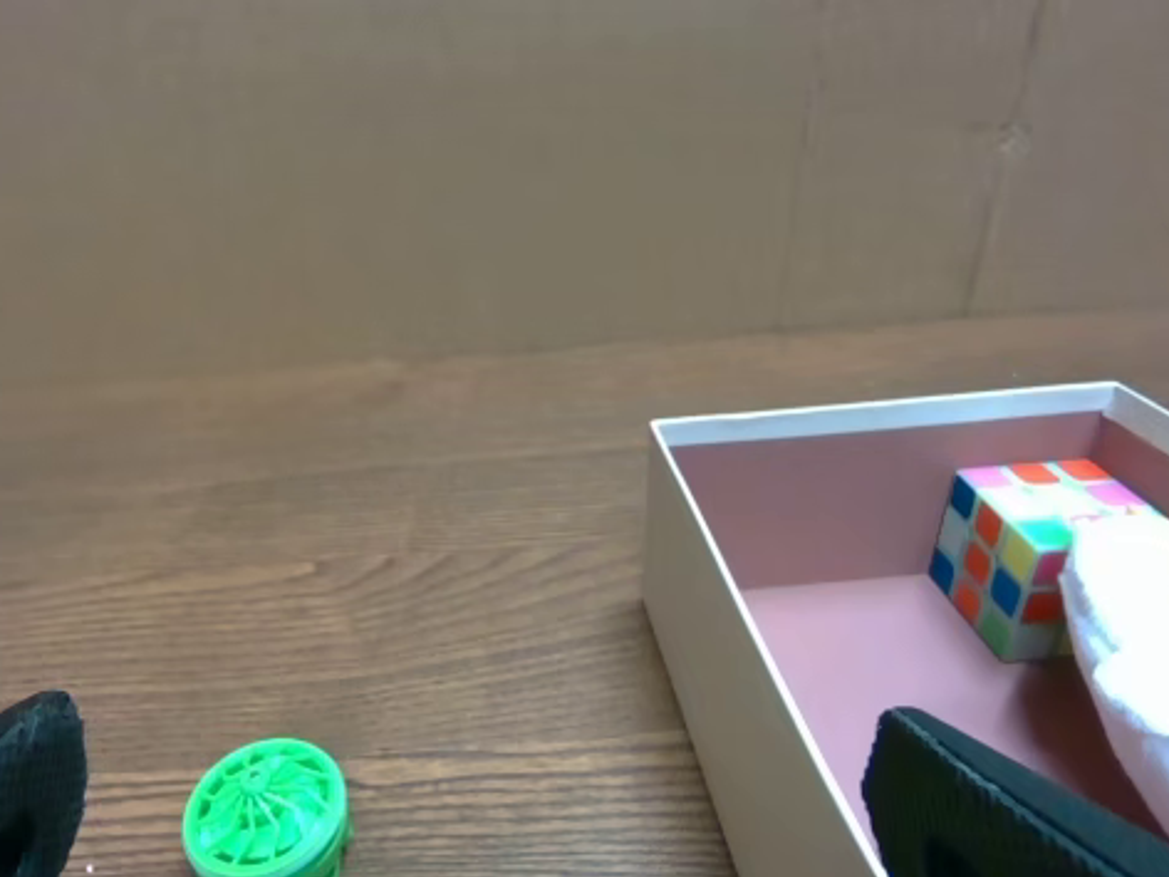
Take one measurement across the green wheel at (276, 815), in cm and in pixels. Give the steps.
Physical size ≈ 5.3 cm
Edge pixels: (184, 815), (347, 815)
Apparent size = 347 - 184 = 163 px
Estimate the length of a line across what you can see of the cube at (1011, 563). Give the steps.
Physical size ≈ 8.1 cm
Edge pixels: (973, 627), (1074, 460)
Apparent size = √((1074 - 973)² + (627 - 460)²) = 195 px
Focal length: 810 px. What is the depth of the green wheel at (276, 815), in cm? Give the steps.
Depth = focal length × physical size / apparent size = 810 × 5.3 / 163 = 26.3 cm
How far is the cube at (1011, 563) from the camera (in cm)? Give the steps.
Depth = focal length × physical size / apparent size = 810 × 8.1 / 195 = 33.6 cm
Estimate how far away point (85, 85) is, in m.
0.508
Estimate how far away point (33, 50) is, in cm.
49.7
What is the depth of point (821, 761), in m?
0.178
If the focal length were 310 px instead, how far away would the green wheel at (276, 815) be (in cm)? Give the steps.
Depth = focal length × physical size / apparent size = 310 × 5.3 / 163 = 10.1 cm
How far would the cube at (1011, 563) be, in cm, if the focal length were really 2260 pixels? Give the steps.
Depth = focal length × physical size / apparent size = 2260 × 8.1 / 195 = 93.9 cm
